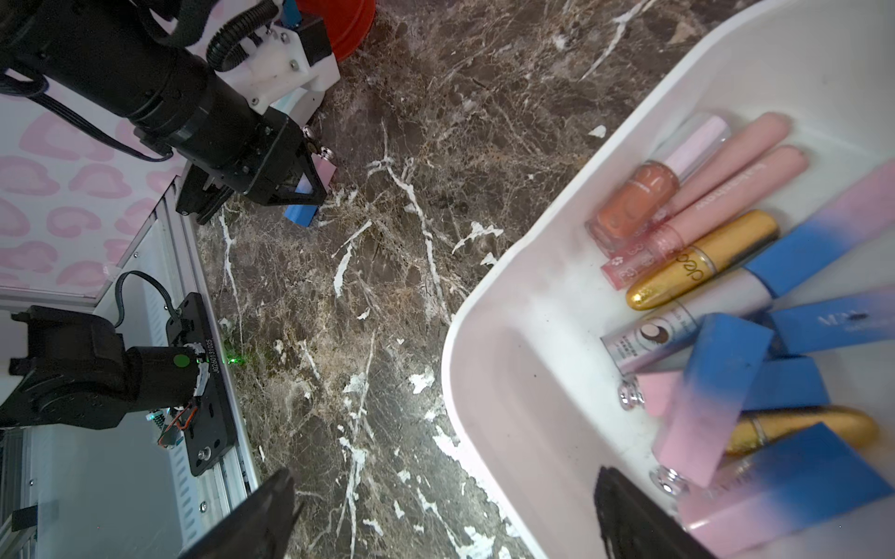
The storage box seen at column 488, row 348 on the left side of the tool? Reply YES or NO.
NO
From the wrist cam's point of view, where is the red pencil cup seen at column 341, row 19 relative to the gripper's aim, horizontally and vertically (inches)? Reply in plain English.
Correction is 4.4 inches left and 6.7 inches up.
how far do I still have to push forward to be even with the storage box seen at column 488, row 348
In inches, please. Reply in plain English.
Around 3.8 inches to go.
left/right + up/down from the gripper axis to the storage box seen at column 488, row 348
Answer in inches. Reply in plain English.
You'd move 1.1 inches right and 1.4 inches down.
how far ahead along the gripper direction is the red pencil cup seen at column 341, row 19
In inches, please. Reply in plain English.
Around 13.8 inches forward.
